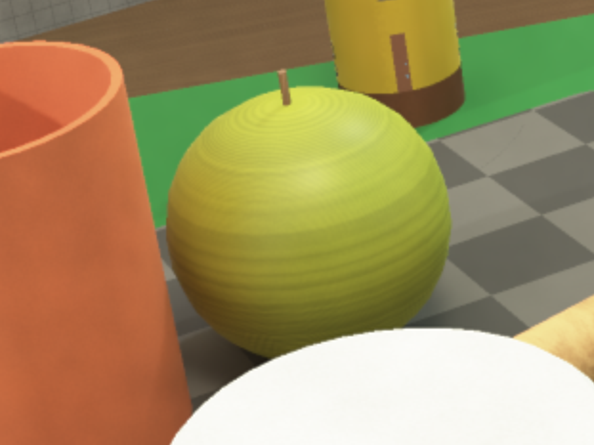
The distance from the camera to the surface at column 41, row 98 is 59.5 cm.
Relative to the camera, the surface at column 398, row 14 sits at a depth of 74.1 cm.
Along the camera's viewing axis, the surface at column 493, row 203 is 69.3 cm out.
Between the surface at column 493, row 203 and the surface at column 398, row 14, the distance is 8.9 cm.
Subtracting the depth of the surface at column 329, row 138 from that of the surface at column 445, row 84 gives 18.1 cm.
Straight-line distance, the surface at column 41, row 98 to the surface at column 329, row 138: 8.5 cm.
